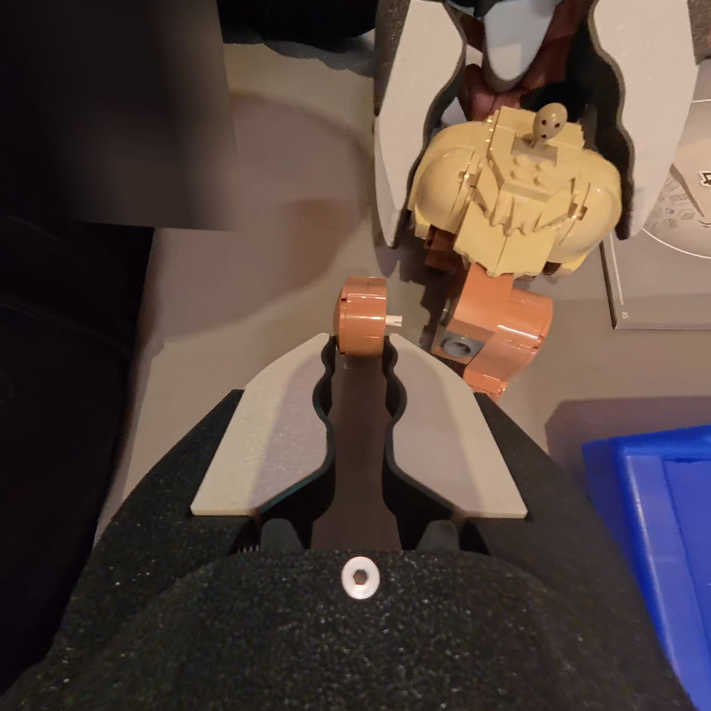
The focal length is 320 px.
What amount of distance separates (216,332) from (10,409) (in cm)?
10.0

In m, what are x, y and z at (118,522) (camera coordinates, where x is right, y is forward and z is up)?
(-0.045, 0.060, -0.032)

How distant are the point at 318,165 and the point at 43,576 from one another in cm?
29.8

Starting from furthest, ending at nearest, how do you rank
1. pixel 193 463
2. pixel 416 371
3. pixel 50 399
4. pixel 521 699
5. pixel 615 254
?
pixel 615 254
pixel 50 399
pixel 416 371
pixel 193 463
pixel 521 699

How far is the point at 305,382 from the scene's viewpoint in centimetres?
9.8

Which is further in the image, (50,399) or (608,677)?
(50,399)

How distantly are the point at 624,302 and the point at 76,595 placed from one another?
0.798 ft

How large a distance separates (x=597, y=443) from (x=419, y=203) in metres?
0.12

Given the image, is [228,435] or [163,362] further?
[163,362]

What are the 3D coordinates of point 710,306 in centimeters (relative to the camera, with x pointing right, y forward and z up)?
(19.5, 17.0, 2.6)

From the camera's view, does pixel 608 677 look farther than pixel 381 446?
No

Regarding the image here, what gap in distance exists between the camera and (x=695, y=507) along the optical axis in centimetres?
14.7

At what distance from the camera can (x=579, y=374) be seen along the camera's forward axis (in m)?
0.17

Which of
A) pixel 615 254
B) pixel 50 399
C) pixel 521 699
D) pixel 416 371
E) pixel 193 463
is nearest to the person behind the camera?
pixel 521 699

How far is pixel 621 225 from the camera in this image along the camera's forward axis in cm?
13.0

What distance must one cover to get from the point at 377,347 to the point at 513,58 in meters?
0.15

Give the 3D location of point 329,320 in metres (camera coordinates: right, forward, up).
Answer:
(-0.016, 0.202, 0.022)

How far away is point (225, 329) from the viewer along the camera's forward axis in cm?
21.0

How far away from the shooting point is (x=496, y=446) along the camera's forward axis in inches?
3.03

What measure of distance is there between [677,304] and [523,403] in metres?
0.10

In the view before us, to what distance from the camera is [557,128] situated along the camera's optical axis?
108 millimetres

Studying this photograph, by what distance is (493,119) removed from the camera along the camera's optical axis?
0.424ft

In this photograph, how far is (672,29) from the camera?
10.8 centimetres
